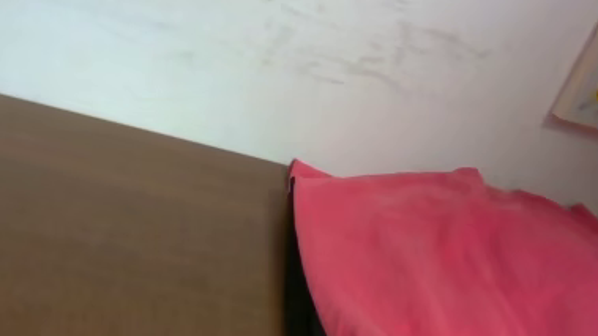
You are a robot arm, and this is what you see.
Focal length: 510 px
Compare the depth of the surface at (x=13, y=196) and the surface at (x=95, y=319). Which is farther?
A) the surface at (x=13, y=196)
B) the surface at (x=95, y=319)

A

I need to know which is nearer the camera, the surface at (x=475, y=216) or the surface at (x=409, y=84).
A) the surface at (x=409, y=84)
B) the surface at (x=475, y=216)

B

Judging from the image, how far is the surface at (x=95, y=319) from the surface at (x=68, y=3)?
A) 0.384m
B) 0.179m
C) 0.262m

A

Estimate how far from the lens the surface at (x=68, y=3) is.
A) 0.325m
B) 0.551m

B

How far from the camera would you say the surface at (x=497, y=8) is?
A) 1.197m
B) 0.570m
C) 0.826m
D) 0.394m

B

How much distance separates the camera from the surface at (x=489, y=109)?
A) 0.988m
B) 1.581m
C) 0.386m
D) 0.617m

D

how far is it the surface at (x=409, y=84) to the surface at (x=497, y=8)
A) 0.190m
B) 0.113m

B

